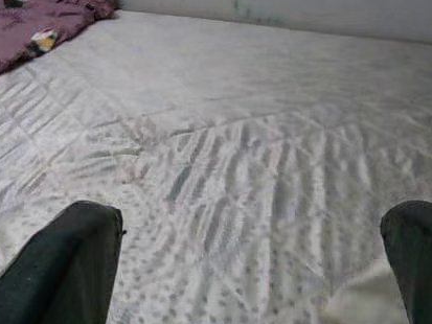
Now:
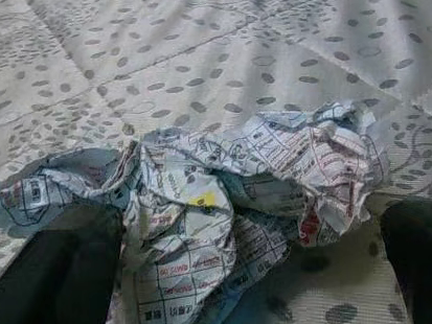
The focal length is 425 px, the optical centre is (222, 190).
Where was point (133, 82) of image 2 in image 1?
[143, 292]
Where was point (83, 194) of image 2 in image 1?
out of view
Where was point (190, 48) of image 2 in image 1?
[171, 274]
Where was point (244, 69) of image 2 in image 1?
[195, 292]
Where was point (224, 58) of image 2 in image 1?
[186, 283]
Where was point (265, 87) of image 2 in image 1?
[203, 305]
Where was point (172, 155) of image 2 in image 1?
out of view
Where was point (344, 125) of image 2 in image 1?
out of view
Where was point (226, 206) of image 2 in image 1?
out of view
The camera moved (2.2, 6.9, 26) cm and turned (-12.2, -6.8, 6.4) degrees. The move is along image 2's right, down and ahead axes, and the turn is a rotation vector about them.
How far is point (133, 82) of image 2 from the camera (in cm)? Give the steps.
Match in image 1: (143, 292)
Lens distortion: small
Corrected for the turn = (143, 292) rotated by (12.2, 6.8, -6.4) degrees = (202, 204)
Parallax in y = 204 - 82 = 122 px
Pixels from centre = 204 - 190 = 14 px
Depth = (focal length × move down - pixels from centre × move ahead) / parallax = (425 × 6.9 - 14 × 26) / 122 = (2932.5 - 364) / 122 = 2568.5 / 122 = 21.1 cm
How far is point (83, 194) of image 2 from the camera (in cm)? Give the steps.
Match in image 1: out of view, so can't triangulate
Estimated depth ≈ 10.6 cm
